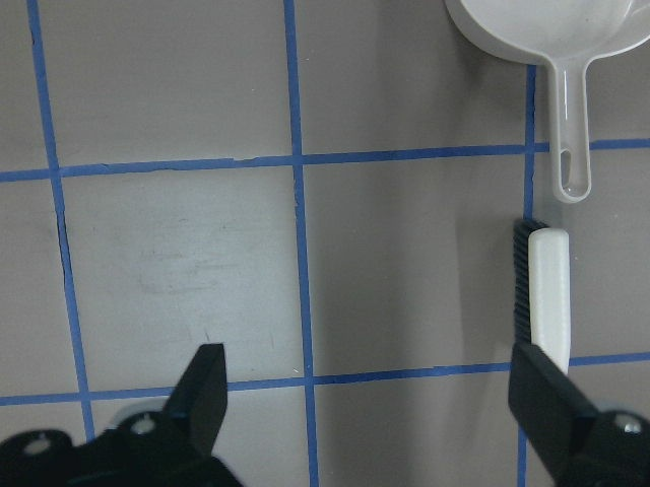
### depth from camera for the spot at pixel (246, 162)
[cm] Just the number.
47.4

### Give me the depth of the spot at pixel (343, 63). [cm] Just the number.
46.6

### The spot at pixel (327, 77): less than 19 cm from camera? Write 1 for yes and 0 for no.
0

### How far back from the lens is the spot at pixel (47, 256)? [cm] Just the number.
47.8

